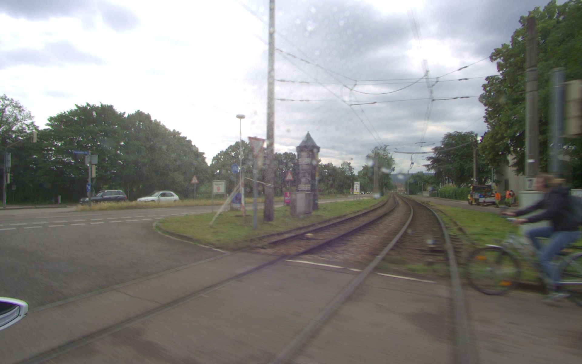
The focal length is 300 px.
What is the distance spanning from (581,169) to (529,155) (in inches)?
492

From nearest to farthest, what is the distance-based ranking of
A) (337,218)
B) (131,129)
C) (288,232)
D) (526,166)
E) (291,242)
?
1. (291,242)
2. (288,232)
3. (337,218)
4. (526,166)
5. (131,129)

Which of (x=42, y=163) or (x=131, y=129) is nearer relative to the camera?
(x=42, y=163)

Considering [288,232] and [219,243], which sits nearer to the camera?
[219,243]

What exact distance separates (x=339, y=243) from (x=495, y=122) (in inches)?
1617

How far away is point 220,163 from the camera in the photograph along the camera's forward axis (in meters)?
67.7

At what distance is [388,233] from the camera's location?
39.8ft

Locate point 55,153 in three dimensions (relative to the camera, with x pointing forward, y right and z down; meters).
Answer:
(38.00, -30.08, -4.19)

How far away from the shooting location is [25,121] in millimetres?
44895

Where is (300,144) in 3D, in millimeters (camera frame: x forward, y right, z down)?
(20950, 649, -2893)

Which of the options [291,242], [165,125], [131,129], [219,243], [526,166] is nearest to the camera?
[219,243]

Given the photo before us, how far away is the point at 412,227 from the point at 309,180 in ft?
26.2

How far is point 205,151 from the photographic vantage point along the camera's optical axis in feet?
184

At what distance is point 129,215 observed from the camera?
16.2 metres

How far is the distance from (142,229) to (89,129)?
37575 mm

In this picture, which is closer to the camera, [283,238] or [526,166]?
[283,238]

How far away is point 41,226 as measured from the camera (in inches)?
458

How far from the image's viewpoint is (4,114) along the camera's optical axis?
143ft

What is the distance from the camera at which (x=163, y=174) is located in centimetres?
4969

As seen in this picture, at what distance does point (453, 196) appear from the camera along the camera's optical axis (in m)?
59.1

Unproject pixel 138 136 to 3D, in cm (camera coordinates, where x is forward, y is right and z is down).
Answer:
(4592, -2350, -763)

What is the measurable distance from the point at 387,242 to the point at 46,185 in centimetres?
5334

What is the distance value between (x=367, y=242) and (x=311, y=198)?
6959mm
